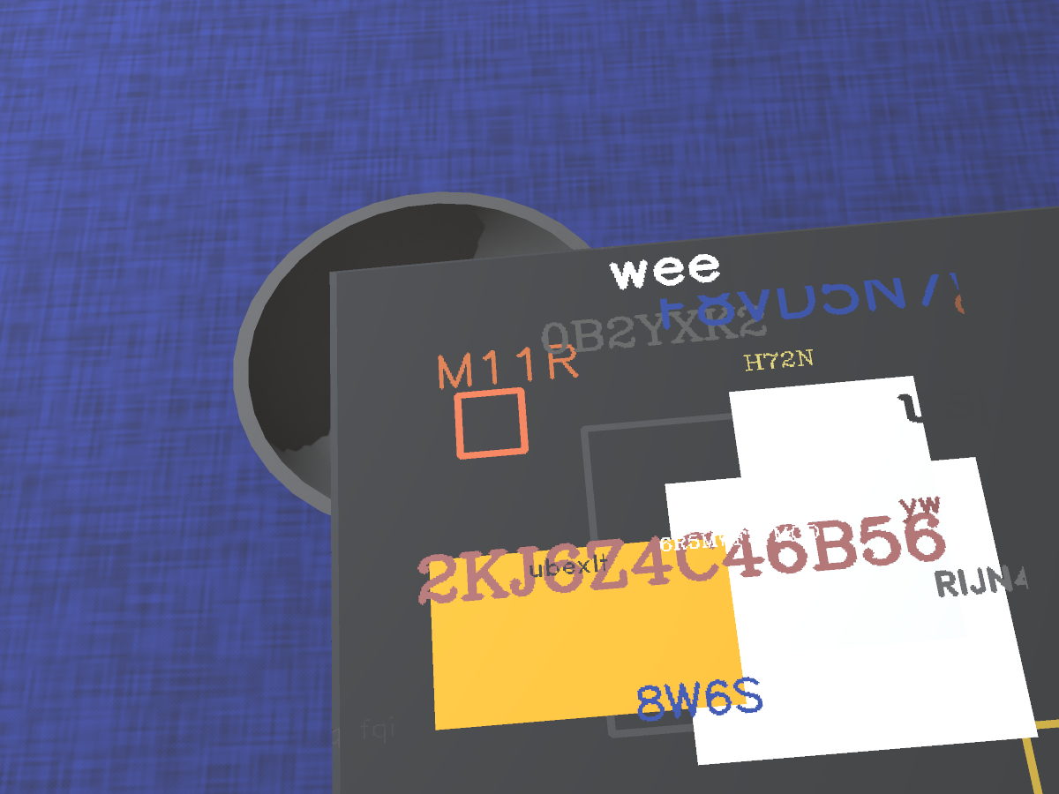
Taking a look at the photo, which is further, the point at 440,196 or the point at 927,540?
the point at 440,196

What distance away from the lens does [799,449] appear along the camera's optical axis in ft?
0.510

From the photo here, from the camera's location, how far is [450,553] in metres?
0.152

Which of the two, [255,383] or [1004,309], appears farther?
[255,383]

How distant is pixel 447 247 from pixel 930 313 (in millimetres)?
204

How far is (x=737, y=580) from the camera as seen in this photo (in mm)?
149

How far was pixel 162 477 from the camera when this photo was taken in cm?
34.6

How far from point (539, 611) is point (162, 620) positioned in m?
0.196

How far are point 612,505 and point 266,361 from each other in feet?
0.647

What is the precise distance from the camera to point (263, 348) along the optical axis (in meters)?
0.341

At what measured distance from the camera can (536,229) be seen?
348 millimetres

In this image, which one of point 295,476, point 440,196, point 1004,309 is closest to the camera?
point 1004,309

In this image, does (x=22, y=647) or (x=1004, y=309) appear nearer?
(x=1004, y=309)

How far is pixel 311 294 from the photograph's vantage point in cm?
35.1

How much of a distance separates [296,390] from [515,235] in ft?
0.180

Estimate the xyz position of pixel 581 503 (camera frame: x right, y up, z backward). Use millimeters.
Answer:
(5, -10, -154)

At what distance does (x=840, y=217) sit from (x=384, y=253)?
0.322 ft

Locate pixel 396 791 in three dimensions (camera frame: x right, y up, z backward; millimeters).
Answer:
(-11, -33, -142)

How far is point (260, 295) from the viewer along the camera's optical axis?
34.3cm

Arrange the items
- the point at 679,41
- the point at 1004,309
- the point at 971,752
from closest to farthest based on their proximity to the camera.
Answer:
the point at 971,752 → the point at 1004,309 → the point at 679,41

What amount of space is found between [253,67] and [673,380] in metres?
0.264

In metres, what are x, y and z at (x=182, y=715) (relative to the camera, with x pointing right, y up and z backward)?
(-0.065, -0.059, -0.320)

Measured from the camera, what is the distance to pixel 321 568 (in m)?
0.333
